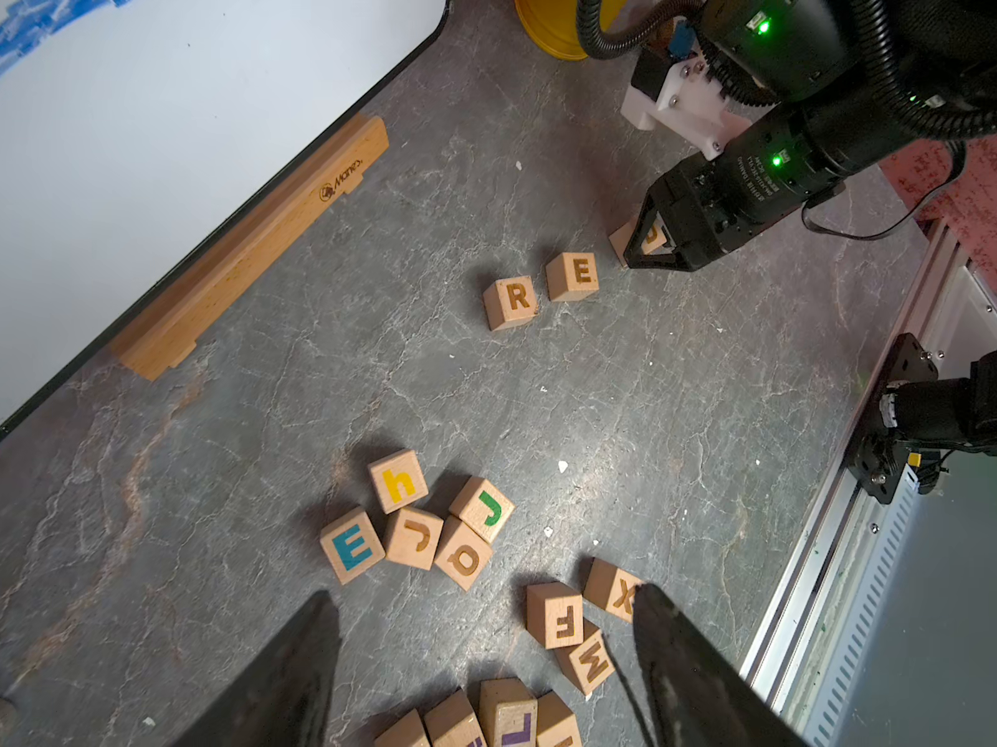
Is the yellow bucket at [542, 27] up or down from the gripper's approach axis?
up
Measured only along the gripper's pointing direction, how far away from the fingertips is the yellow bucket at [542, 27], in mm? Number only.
400
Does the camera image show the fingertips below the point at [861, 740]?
no
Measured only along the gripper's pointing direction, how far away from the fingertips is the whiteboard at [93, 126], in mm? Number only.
123
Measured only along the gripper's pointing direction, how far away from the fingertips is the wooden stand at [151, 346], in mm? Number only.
126
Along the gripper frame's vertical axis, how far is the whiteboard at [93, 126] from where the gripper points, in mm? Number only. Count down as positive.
-94
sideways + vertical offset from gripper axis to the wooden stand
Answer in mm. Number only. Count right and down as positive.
(-163, -5)
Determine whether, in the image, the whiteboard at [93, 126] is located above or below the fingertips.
above
